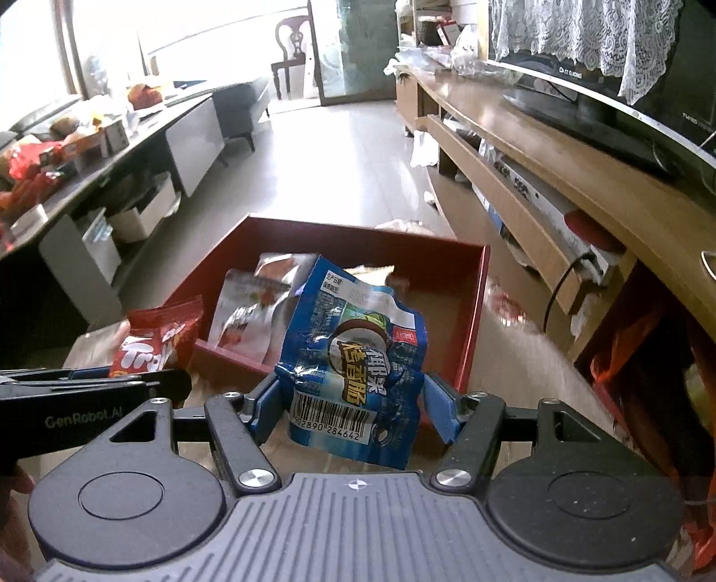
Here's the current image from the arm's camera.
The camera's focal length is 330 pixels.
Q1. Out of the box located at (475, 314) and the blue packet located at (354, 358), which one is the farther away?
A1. The box.

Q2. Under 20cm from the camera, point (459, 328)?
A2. No.

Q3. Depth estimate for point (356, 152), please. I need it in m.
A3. 1.407m.

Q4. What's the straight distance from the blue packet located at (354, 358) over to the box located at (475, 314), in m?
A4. 0.142m.

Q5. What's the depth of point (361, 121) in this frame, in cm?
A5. 183.9cm.

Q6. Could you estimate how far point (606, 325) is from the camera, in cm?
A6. 32.5cm.

